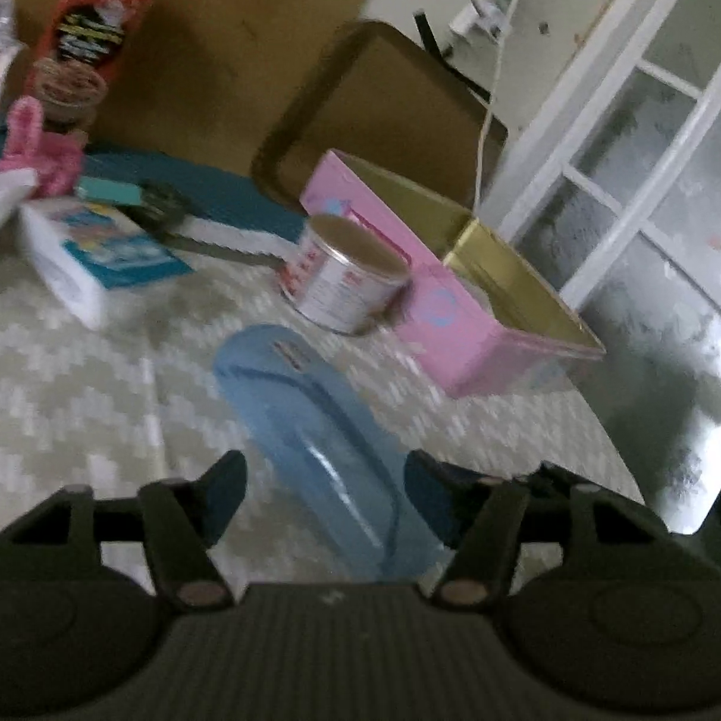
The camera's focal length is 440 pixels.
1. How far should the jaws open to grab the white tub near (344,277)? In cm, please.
The white tub near (344,277): about 7.9 centimeters.
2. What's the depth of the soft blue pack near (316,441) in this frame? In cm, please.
18.3 centimeters.
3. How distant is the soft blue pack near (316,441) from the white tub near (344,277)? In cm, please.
Looks like 13.8 centimeters.
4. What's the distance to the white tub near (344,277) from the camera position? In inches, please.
It's roughly 11.4 inches from the lens.
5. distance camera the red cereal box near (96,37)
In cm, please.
Around 26.8 centimeters.
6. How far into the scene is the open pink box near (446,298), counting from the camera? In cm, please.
That's 32.4 centimeters.
